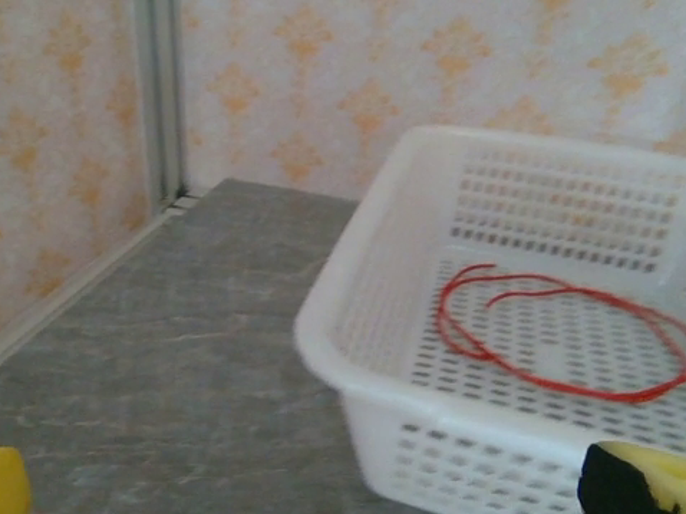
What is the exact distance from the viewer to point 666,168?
0.458 meters

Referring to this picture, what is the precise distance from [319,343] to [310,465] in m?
0.110

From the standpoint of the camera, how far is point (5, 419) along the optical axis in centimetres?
30.0

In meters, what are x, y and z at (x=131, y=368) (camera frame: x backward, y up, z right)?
(-0.347, -0.071, -0.134)

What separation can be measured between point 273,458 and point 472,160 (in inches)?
12.05

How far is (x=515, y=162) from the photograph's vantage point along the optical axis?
482mm

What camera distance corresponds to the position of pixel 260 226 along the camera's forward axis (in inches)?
21.07

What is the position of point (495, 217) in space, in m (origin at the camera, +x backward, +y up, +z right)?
(-0.496, 0.034, 0.130)

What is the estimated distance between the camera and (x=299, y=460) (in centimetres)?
30.0

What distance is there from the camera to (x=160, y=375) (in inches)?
13.56

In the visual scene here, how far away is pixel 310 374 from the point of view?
359 mm

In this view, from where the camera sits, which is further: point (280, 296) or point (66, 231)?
point (66, 231)

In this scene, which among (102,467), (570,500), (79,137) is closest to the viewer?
(570,500)

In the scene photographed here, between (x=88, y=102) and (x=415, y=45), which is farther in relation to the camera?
(x=415, y=45)

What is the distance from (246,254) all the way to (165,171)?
19.5cm

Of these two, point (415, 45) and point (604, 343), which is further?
point (415, 45)

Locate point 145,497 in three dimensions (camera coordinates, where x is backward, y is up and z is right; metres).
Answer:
(-0.269, -0.119, -0.097)

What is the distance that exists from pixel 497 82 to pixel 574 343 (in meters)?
0.248

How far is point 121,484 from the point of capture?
0.895 ft

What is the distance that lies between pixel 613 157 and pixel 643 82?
8.3cm

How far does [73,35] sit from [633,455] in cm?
50.7

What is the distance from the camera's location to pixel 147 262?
46.1 centimetres

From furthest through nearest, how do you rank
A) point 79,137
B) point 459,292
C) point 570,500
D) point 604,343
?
point 79,137, point 459,292, point 604,343, point 570,500
